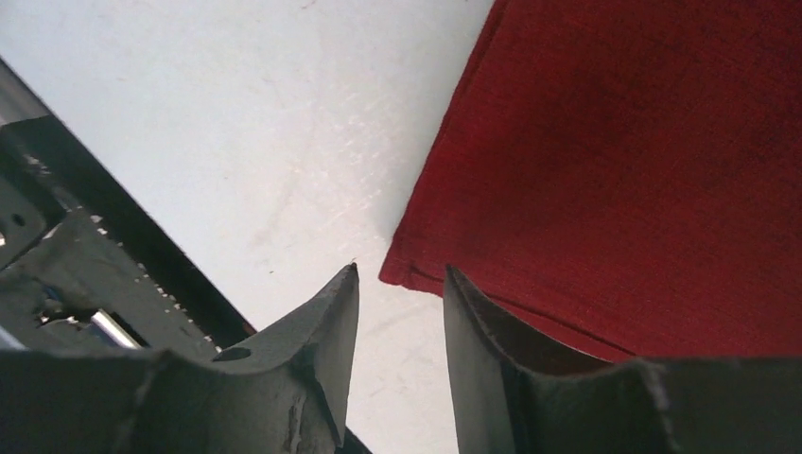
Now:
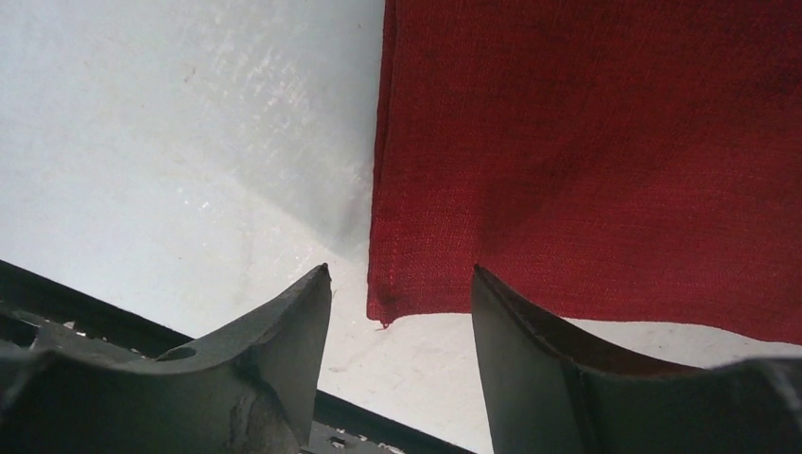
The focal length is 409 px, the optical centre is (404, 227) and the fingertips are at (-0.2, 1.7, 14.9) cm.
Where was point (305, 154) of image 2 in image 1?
[379, 106]
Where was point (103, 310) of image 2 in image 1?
[132, 213]
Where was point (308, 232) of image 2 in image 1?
[352, 185]
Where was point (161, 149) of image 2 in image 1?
[257, 63]
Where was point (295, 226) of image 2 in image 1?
[342, 176]
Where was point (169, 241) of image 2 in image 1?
[224, 157]
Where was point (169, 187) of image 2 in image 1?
[247, 103]
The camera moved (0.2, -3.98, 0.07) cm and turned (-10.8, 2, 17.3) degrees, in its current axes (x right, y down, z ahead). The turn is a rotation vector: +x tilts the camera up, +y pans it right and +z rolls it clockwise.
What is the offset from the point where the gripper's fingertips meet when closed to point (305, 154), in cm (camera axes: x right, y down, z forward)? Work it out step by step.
Same point in image 1: (379, 106)
Lens distortion: small
Corrected for the turn = (379, 106) rotated by (10.8, -2, -17.3) degrees = (312, 33)
Disparity in y = 33 - 154 = -121 px
Pixels from centre = 33 - 227 = -194 px
Depth = (focal length · move down - pixels from centre · move ahead) / disparity = (409 · (-3.98) - (-194) · 0.07) / (-121) = (-1627.82 - (-13.58)) / (-121) = -1614.24 / (-121) = 13.3 cm
Right of the camera = (x - centre x) · depth / focal length = (305 - 404) · 13.3 / 409 = -3.2 cm
Down from the camera = (y - centre y) · depth / focal length = (154 - 227) · 13.3 / 409 = -2.4 cm
From the fingertips = (right, down, depth) - fingertips = (-3.2, -2.4, 13.3) - (-0.2, 1.7, 14.9) = (-3.0, -4.1, -1.6) cm
Would closing now pinch that exact spot? no
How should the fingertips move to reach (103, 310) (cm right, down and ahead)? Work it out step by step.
Same point in image 1: (132, 213)
Lens distortion: small
Corrected for the turn = (132, 213) rotated by (10.8, -2, -17.3) degrees = (106, 222)
Disparity in y = 222 - 310 = -88 px
Pixels from centre = 222 - 227 = -5 px
Depth = (focal length · move down - pixels from centre · move ahead) / disparity = (409 · (-3.98) - (-5) · 0.07) / (-88) = (-1627.82 - (-0.35)) / (-88) = -1627.47 / (-88) = 18.5 cm
Right of the camera ≈ -13.8 cm
Down from the camera ≈ 3.8 cm
From the fingertips = (right, down, depth) - fingertips = (-13.8, 3.8, 18.5) - (-0.2, 1.7, 14.9) = (-13.6, 2.1, 3.6) cm
Would closing now pinch that exact spot? no
